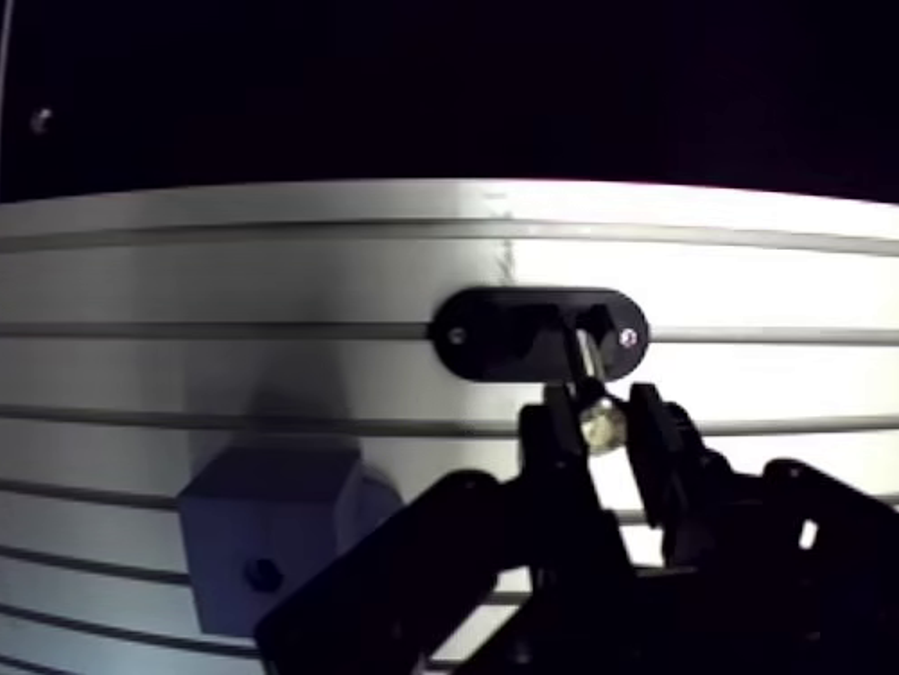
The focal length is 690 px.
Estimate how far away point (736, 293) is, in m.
0.331
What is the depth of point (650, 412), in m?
0.159
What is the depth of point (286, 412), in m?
0.344
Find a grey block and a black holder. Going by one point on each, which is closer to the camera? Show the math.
Grey block: pixel (268, 514), depth ≈ 28.0 cm
Black holder: pixel (505, 336), depth ≈ 32.1 cm
Comparison: 28.0 < 32.1
Closer to the camera: grey block
